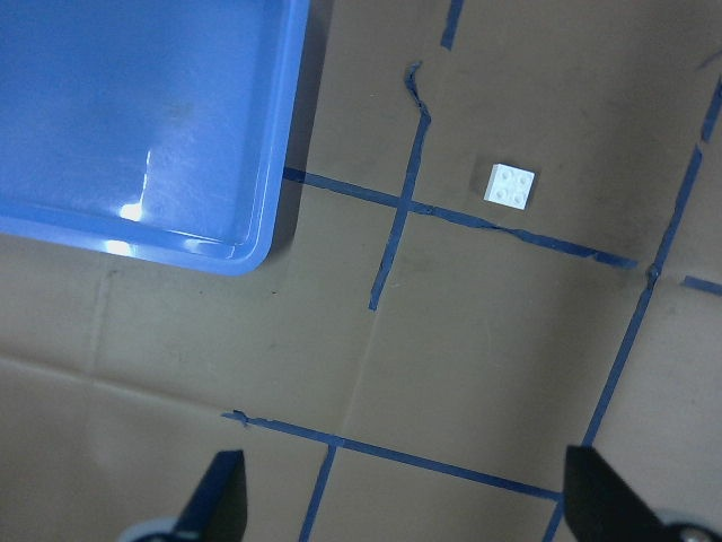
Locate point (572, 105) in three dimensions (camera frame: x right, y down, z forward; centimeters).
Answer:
(17.8, -14.2, 44.4)

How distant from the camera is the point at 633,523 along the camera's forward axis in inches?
4.32

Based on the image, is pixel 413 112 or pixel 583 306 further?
pixel 583 306

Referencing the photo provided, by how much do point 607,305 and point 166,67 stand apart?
1.442 ft

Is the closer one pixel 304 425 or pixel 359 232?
pixel 359 232

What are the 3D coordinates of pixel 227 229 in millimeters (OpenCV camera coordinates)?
(-120, -38, 465)

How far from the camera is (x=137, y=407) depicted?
19.59 inches

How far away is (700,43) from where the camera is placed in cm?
43.3

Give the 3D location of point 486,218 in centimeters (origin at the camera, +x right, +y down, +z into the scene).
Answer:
(11.0, -4.8, 46.4)

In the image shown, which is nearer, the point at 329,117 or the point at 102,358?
the point at 329,117

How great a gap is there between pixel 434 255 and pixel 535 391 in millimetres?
163

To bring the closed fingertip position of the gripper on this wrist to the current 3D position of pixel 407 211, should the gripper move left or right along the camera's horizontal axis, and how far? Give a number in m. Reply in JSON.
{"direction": "right", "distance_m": 0.028}

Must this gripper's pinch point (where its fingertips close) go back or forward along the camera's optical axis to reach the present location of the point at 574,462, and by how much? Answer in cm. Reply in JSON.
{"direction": "back", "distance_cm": 2.2}

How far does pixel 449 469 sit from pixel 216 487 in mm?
429

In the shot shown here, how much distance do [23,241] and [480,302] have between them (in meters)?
0.417

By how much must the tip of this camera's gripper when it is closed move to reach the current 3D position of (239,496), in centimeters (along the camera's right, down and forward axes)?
(-4.5, 0.2, -2.0)

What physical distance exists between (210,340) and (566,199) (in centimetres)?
34.6

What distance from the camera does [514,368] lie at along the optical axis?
0.491m

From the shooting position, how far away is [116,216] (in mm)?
463

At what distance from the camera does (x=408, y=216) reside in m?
0.464

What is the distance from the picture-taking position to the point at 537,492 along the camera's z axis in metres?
0.516

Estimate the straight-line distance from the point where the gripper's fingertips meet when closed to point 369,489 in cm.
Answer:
38.8

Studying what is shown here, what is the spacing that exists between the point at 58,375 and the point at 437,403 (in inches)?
14.13

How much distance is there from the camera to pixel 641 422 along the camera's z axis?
500 mm

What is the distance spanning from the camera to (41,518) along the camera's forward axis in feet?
1.709
